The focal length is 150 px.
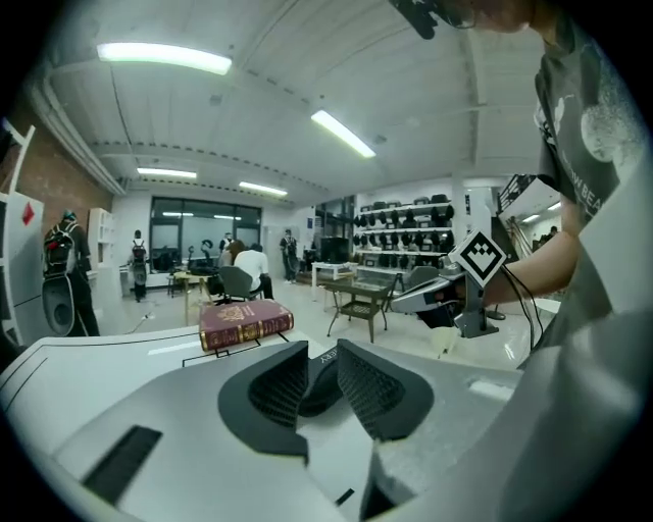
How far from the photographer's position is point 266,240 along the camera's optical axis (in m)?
4.801

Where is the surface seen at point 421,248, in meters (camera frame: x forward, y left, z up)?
(2.434, -1.709, 0.248)

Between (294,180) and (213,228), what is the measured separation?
273.4 centimetres

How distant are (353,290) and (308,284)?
9.397 ft

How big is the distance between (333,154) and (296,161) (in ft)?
2.641

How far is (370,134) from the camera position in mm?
1954

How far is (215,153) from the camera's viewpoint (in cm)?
220.6

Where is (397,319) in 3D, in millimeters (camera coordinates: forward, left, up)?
(2052, -1066, -840)

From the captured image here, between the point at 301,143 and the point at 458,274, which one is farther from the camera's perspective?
the point at 301,143

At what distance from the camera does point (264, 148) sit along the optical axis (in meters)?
2.345

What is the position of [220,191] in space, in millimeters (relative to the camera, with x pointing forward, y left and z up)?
(3857, 3094, 2137)

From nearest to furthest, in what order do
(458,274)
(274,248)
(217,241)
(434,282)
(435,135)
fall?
(458,274), (434,282), (435,135), (217,241), (274,248)

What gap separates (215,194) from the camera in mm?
3764

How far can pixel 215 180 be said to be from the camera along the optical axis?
10.767ft

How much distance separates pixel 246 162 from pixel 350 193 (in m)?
3.110

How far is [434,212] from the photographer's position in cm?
214.6

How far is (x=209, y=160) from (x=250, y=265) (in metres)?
2.327

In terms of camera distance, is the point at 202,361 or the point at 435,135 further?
the point at 435,135

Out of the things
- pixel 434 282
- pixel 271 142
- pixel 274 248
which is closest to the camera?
pixel 434 282

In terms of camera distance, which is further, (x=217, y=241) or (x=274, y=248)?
(x=274, y=248)

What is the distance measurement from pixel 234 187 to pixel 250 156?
1.727 meters

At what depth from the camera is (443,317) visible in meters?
0.234

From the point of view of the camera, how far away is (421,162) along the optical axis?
2490 millimetres
